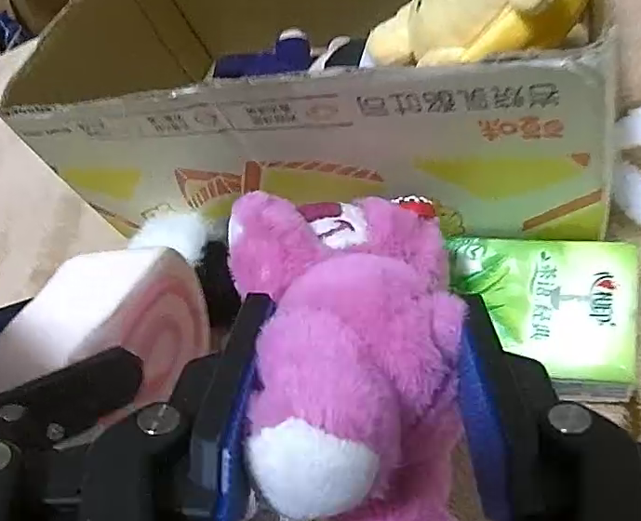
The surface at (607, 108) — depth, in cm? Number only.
13.8

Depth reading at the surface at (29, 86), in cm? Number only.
23.4

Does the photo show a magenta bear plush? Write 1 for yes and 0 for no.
1

